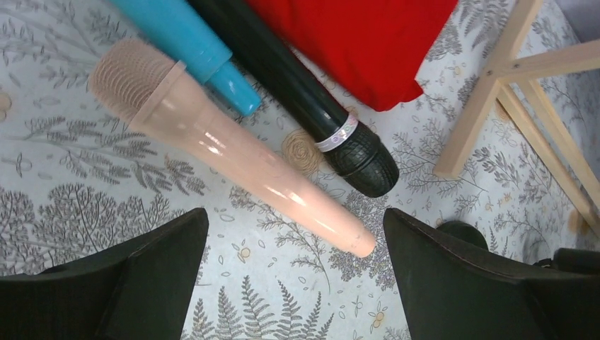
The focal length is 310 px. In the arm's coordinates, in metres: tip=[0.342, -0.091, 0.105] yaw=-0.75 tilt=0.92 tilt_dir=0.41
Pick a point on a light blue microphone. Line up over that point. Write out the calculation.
Light blue microphone: at (173, 27)
Going straight down, the gripper lands at: (250, 195)
Offset right in the picture ≈ -0.049 m
Offset up in the picture ≈ 0.103 m
Picture right, in the arm's axes = (cos(yaw), sin(yaw)) = (cos(-0.75), sin(-0.75)) = (0.732, -0.682)
Picture up, in the arm's axes = (-sin(yaw), cos(yaw)) = (0.682, 0.732)
Move = offset right · picture right + offset up · picture up = -0.049 · (0.732, -0.682) + 0.103 · (0.682, 0.732) = (0.034, 0.109) m
New position = tip + move = (0.342, -0.091) + (0.034, 0.109) = (0.376, 0.018) m
Distance to move = √(0.034² + 0.109²) = 0.114 m
Lined up to begin with (within 0.02 m)? 0.114 ≥ 0.02, so no
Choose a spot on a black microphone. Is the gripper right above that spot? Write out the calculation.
Black microphone: at (359, 159)
Going straight down, the gripper lands at: (250, 195)
Offset right in the picture ≈ 0.078 m
Offset up in the picture ≈ 0.025 m
Picture right, in the arm's axes = (cos(yaw), sin(yaw)) = (cos(-0.75), sin(-0.75)) = (0.732, -0.682)
Picture up, in the arm's axes = (-sin(yaw), cos(yaw)) = (0.682, 0.732)
Move = offset right · picture right + offset up · picture up = 0.078 · (0.732, -0.682) + 0.025 · (0.682, 0.732) = (0.074, -0.035) m
New position = tip + move = (0.342, -0.091) + (0.074, -0.035) = (0.416, -0.126) m
Distance to move = √(0.074² + (-0.035)²) = 0.082 m
Lined up (within 0.02 m)? 0.082 ≥ 0.02, so no
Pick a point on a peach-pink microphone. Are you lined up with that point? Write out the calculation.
Peach-pink microphone: at (142, 85)
Going straight down, the gripper lands at: (250, 195)
Offset right in the picture ≈ -0.066 m
Offset up in the picture ≈ 0.063 m
Picture right, in the arm's axes = (cos(yaw), sin(yaw)) = (cos(-0.75), sin(-0.75)) = (0.732, -0.682)
Picture up, in the arm's axes = (-sin(yaw), cos(yaw)) = (0.682, 0.732)
Move = offset right · picture right + offset up · picture up = -0.066 · (0.732, -0.682) + 0.063 · (0.682, 0.732) = (-0.005, 0.091) m
New position = tip + move = (0.342, -0.091) + (-0.005, 0.091) = (0.337, 0.000) m
Distance to move = √((-0.005)² + 0.091²) = 0.091 m
Lined up (within 0.02 m)? 0.091 ≥ 0.02, so no
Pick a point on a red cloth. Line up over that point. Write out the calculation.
Red cloth: at (367, 38)
Going straight down, the gripper lands at: (250, 195)
Offset right in the picture ≈ 0.090 m
Offset up in the picture ≈ 0.118 m
Picture right, in the arm's axes = (cos(yaw), sin(yaw)) = (cos(-0.75), sin(-0.75)) = (0.732, -0.682)
Picture up, in the arm's axes = (-sin(yaw), cos(yaw)) = (0.682, 0.732)
Move = offset right · picture right + offset up · picture up = 0.090 · (0.732, -0.682) + 0.118 · (0.682, 0.732) = (0.146, 0.025) m
New position = tip + move = (0.342, -0.091) + (0.146, 0.025) = (0.488, -0.066) m
Distance to move = √(0.146² + 0.025²) = 0.148 m
Lined up to begin with (within 0.02 m)? 0.148 ≥ 0.02, so no
